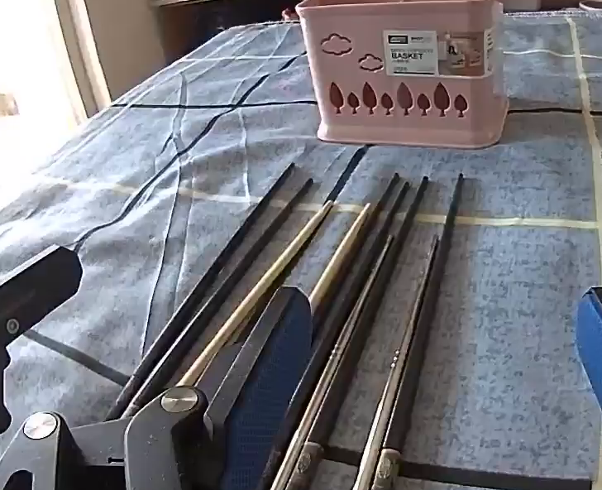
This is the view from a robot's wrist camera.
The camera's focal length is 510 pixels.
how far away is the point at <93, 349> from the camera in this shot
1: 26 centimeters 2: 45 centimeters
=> 1
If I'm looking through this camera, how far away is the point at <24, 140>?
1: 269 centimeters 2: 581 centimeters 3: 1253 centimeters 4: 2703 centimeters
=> 1
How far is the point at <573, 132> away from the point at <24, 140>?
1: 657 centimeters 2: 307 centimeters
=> 2
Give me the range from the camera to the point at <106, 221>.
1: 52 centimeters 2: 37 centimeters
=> 2
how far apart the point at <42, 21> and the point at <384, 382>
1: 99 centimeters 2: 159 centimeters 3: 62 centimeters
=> 2
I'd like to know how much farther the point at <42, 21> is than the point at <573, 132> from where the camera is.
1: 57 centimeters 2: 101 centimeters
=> 2
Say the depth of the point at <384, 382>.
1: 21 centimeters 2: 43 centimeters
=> 1
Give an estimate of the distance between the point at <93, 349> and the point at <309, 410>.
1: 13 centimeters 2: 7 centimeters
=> 1
